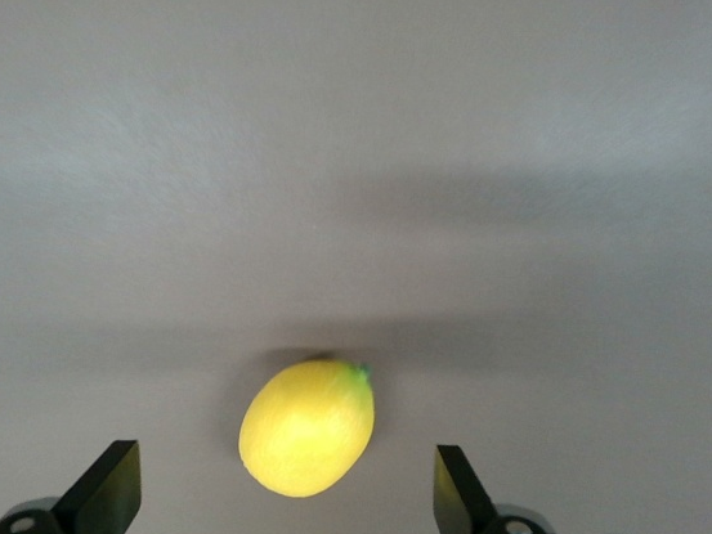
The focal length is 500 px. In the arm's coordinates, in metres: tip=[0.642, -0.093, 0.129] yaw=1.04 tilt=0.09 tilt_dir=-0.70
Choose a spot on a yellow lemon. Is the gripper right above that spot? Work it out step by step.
Yellow lemon: pixel (308, 423)
Going straight down, the gripper lands at: (300, 379)
Offset right in the picture ~ 0.004 m
Offset up in the picture ~ -0.016 m
Picture right, in the arm's axes = (cos(yaw), sin(yaw)) = (cos(1.04), sin(1.04)) = (0.506, 0.862)
Picture up, in the arm's axes = (-sin(yaw), cos(yaw)) = (-0.862, 0.506)
Move = offset right * picture right + offset up * picture up = 0.004 * (0.506, 0.862) + (-0.016) * (-0.862, 0.506) = (0.016, -0.005) m
New position = tip + move = (0.642, -0.093) + (0.016, -0.005) = (0.658, -0.098) m
Length of the move = sqrt(0.016**2 + (-0.005)**2) = 0.017 m
Lined up (within 0.02 m)? 0.017 < 0.02, so yes
